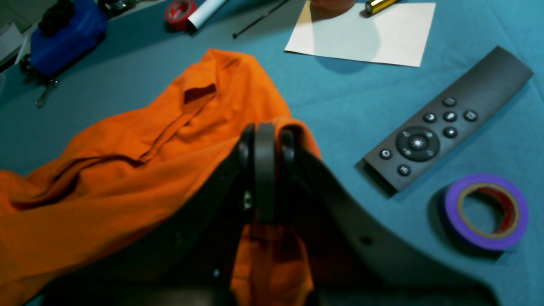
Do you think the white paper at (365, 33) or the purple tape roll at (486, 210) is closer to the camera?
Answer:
purple tape roll
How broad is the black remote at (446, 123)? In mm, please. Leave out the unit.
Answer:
40
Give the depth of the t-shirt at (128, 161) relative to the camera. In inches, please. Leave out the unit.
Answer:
9.8
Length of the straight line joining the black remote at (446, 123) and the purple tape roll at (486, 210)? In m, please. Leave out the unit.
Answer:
0.070
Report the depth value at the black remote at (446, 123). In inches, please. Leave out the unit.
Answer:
7.3
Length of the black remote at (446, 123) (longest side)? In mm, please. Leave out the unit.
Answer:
152
